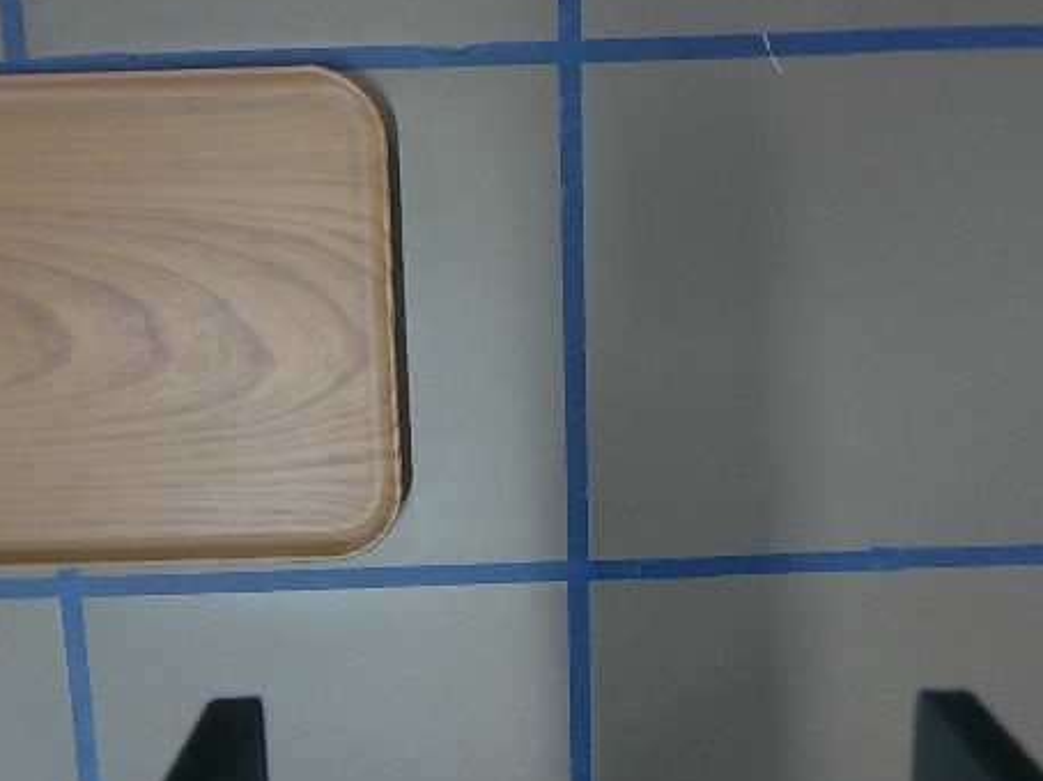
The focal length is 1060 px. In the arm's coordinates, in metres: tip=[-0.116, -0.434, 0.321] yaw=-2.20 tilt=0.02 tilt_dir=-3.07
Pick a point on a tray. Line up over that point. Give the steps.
Tray: at (58, 313)
Spot straight below the gripper: (525, 375)
Error right in the image ≈ -0.211 m
Error up in the image ≈ 0.035 m
Image right, in the arm's axes = (cos(yaw), sin(yaw)) = (cos(-2.20), sin(-2.20)) = (-0.589, -0.808)
Image up, in the arm's axes = (-sin(yaw), cos(yaw)) = (0.808, -0.589)
Move = error right × image right + error up × image up = -0.211 × (-0.589, -0.808) + 0.035 × (0.808, -0.589) = (0.153, 0.150) m
Target = tip + move = (-0.116, -0.434) + (0.153, 0.150) = (0.037, -0.284) m
Length of the move = √(0.153² + 0.150²) = 0.214 m
Lined up before moving (within 0.02 m)? 0.214 ≥ 0.02, so no
